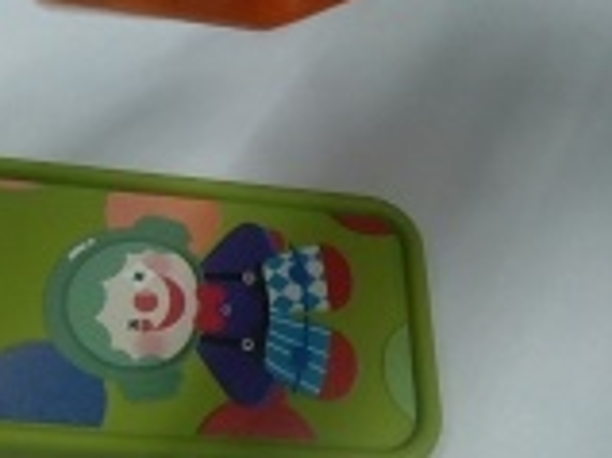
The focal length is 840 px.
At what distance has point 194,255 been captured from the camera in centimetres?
21.6

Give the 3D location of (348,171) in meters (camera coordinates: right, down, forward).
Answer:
(0.012, -0.018, 0.254)

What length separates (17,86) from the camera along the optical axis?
0.243 m

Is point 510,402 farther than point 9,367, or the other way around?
point 510,402

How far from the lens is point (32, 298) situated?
0.656ft

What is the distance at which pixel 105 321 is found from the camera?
20.1 centimetres

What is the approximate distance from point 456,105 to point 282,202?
81 millimetres

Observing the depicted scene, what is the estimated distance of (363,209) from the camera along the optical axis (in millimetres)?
234

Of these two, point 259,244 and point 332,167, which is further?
point 332,167

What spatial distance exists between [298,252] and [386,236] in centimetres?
2.6

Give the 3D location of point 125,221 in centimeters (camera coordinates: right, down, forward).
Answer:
(-4.8, -0.2, 21.6)

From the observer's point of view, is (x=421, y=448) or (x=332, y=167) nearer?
(x=421, y=448)

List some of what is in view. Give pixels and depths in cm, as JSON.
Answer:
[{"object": "green case", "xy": [148, 317], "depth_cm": 20.5}]

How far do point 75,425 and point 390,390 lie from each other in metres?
0.076

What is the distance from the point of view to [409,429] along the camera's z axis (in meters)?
0.206

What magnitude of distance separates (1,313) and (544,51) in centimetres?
20.5

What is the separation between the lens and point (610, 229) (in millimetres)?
266

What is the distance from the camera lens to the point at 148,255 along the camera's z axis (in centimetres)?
21.3
